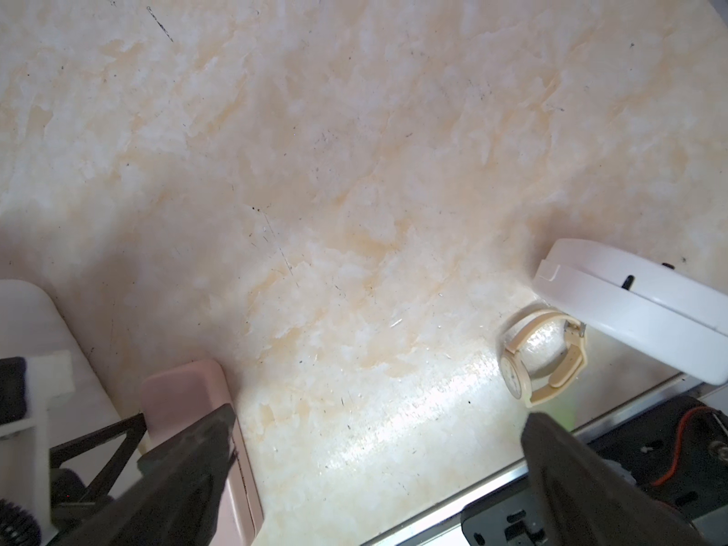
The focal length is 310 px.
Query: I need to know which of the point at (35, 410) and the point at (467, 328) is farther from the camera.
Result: The point at (467, 328).
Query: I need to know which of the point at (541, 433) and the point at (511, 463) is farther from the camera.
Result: The point at (511, 463).
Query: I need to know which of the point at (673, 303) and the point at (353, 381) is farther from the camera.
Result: The point at (353, 381).
